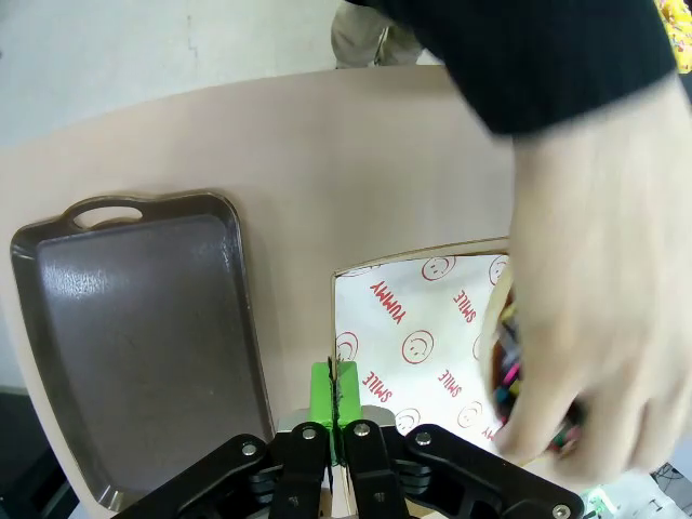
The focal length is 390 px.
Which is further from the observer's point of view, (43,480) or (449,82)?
(43,480)

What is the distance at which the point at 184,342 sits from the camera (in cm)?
37.8

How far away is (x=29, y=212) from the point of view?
1.143ft

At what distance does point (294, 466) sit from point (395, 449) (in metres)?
0.030

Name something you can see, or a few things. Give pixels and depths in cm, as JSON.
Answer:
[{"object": "sprinkled donut", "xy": [506, 357], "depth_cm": 18.0}]

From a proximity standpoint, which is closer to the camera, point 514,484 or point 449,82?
point 514,484

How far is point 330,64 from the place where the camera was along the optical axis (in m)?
1.122

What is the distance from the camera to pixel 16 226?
1.148 feet

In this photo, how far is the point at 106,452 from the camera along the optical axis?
0.401 m

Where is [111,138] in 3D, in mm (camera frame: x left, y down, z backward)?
(243, -131, -343)

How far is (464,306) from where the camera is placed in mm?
168

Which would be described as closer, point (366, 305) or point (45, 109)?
point (366, 305)

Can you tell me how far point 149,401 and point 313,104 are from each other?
14.34 inches

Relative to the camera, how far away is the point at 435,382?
0.169 meters

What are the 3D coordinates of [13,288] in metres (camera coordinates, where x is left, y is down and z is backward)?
(0.413, 0.029, -0.361)

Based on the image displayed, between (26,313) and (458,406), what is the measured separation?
45.4 cm

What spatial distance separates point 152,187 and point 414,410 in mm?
324

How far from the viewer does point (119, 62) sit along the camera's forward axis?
3.542ft
